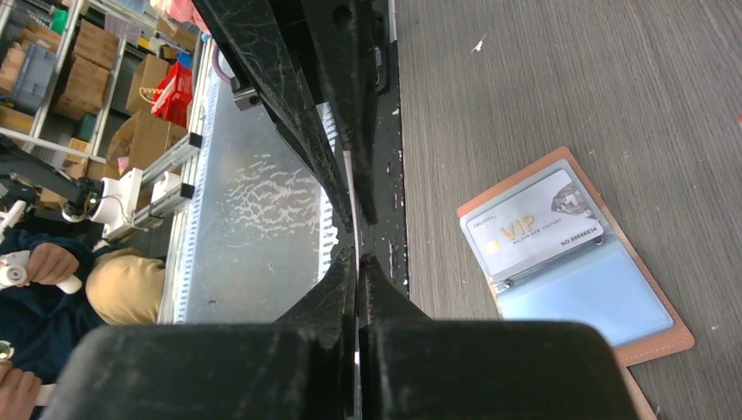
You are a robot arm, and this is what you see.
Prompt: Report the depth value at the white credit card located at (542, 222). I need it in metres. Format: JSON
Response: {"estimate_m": 0.281}

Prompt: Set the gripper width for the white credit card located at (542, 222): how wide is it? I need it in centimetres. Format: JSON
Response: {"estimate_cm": 5.3}

